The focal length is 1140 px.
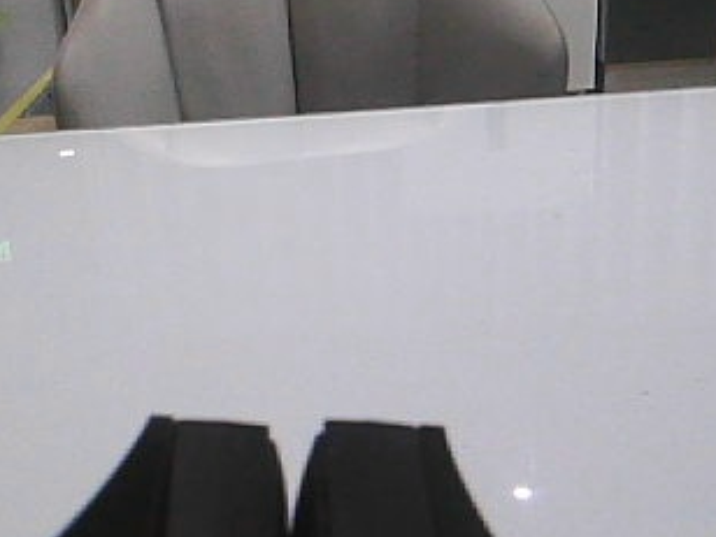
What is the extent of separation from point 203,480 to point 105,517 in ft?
0.038

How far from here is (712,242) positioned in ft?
2.070

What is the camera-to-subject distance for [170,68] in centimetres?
111.1

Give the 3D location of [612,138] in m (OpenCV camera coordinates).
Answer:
(0.175, -0.090, 0.798)

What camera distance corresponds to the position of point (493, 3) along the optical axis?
1.082 metres

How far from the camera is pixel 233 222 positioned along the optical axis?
702 millimetres

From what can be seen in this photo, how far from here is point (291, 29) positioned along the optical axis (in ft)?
3.813

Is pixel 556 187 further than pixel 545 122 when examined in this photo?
No

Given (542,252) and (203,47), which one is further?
(203,47)

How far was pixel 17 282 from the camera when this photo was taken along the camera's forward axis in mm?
637

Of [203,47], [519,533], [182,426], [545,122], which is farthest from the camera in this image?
[203,47]

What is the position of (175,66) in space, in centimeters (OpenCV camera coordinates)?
(-18.0, -19.9, 111.2)

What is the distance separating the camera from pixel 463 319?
56.4 cm

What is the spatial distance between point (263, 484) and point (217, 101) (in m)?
1.055

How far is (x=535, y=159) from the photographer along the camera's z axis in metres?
0.769

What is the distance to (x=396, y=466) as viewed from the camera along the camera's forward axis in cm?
10.7

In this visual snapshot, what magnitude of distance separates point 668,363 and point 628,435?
6.3 cm

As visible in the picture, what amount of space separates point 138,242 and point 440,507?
1.959ft

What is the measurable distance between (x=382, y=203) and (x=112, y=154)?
23.5 centimetres

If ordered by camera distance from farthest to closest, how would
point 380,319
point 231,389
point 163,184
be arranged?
1. point 163,184
2. point 380,319
3. point 231,389

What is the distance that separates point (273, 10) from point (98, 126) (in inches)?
9.20

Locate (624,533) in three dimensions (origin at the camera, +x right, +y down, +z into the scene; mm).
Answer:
(93, 93, 408)

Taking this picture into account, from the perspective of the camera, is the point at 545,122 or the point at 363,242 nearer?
the point at 363,242
